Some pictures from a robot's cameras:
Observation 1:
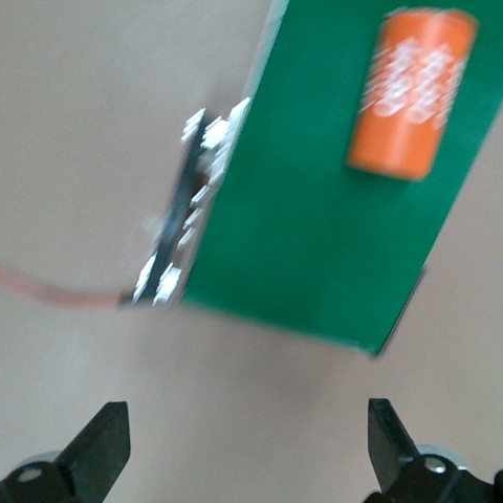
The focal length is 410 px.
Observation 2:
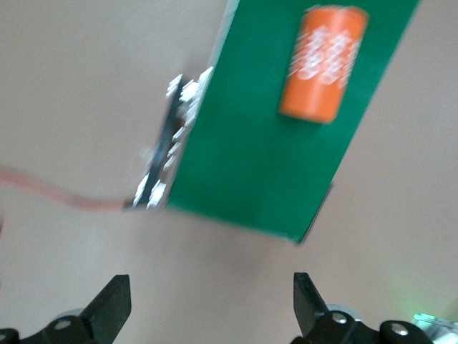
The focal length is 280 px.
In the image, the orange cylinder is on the right.
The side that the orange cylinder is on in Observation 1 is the right.
